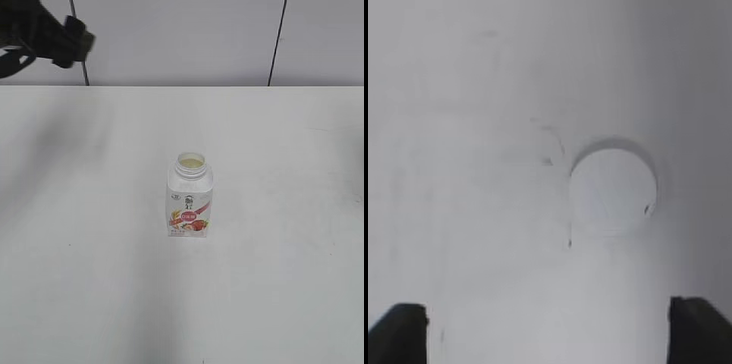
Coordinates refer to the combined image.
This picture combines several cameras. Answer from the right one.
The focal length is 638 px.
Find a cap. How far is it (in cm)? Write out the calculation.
Pixel: (614, 187)
Edges: (614, 144), (614, 235)
Size in the image = 235 − 144 = 91 px
Real size ≈ 4.0 cm
Distance from the camera = focal length × real size ÷ size in the image = 638 × 4.0 ÷ 91 = 28.0 cm
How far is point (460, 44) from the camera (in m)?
0.281
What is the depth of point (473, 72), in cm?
28.2
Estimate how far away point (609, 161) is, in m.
0.277
